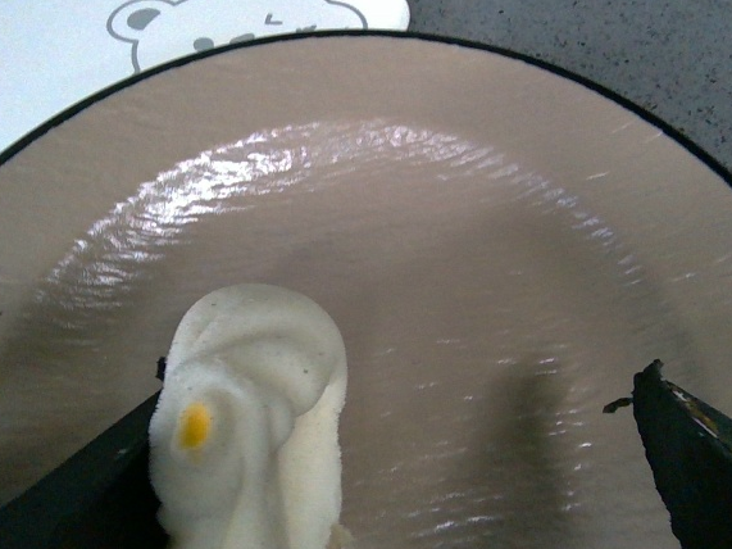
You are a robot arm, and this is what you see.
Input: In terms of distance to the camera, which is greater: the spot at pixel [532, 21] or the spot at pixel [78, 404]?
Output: the spot at pixel [532, 21]
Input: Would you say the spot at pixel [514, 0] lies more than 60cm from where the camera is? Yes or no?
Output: no
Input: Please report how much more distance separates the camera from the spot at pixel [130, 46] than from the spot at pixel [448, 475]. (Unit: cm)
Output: 13.0cm
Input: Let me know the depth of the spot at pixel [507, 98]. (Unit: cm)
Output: 15.6cm
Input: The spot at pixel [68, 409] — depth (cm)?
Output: 12.1cm
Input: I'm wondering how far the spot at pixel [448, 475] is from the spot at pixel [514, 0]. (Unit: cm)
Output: 24.8cm
